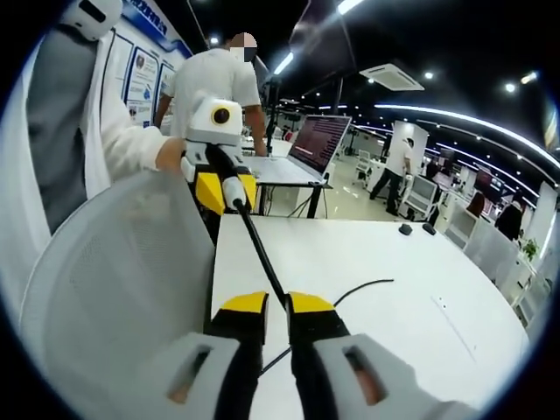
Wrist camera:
Depth order question: does the spot at pixel <234, 193> come after the point at <412, 101> going away from the camera? (Y/N) -> N
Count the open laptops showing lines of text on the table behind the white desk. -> There is one open laptop.
How far is the point at <184, 265> from me, looking through this camera? Tell me briefly. -> Somewhere near 30.2 cm.
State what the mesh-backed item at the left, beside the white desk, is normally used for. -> Sitting on
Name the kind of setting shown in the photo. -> An open-plan office
